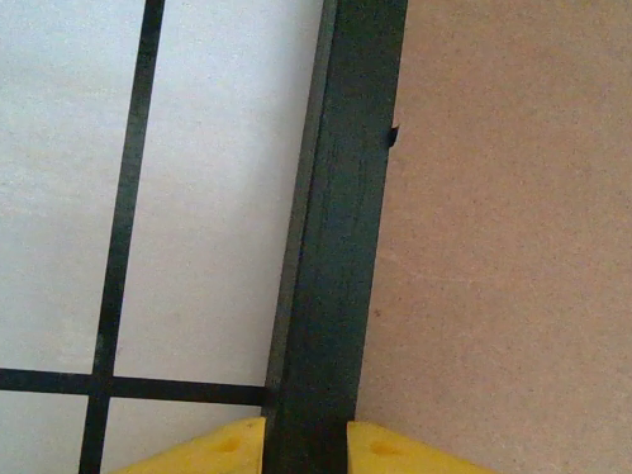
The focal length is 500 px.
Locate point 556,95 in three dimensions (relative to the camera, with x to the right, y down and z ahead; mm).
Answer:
(62, -36, 134)

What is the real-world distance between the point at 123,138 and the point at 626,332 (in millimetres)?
130

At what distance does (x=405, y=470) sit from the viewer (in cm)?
7.1

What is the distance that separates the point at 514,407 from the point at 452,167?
5.9cm

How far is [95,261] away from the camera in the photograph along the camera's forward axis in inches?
3.80

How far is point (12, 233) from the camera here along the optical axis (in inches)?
3.67

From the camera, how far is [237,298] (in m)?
0.103

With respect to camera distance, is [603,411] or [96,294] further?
[603,411]

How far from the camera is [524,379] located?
12.0cm

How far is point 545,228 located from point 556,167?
0.016m

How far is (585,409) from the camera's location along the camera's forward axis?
4.82 inches

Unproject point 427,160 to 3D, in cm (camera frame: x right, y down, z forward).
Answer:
(2.6, -1.8, 12.0)

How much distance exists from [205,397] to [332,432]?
27 mm

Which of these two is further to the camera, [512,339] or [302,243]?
[512,339]

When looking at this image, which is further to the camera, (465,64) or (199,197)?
(465,64)

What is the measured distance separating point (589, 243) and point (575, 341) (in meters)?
0.025

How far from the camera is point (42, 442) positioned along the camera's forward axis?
0.089m

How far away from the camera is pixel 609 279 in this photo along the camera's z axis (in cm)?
13.0

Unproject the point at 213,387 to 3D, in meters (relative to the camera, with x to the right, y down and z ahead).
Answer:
(-0.021, 0.030, 0.099)

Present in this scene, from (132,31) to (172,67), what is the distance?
11 mm

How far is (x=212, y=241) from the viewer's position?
10.4cm
